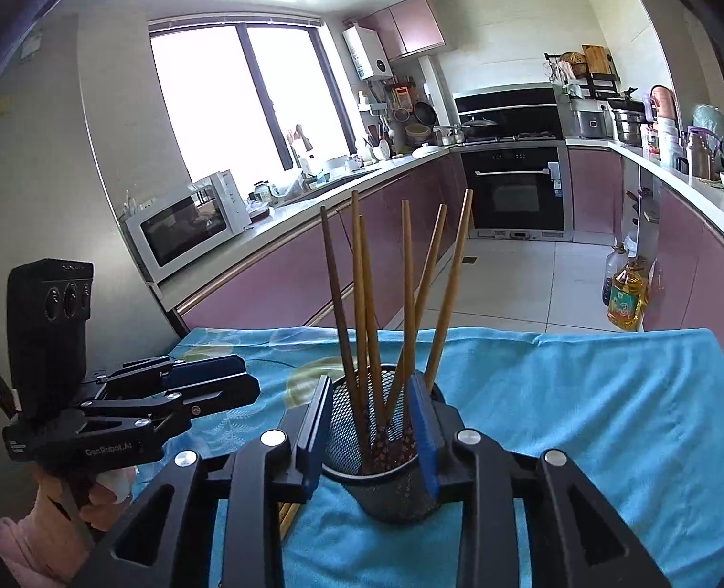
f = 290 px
Prompt: Point (345, 530) from point (513, 189), distance (inches)? Return JSON.
Response: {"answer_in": 89.5}

Prompt: Q: distance between point (352, 561) and point (587, 258) (inches)? Return JSON.
Response: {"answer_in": 84.5}

Prompt: I'd like the distance from the camera to point (452, 523). (in inches) Return JSON.
Response: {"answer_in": 6.2}

Prompt: Quick one: depth of point (587, 258) (inches)? Return JSON.
Response: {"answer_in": 61.7}

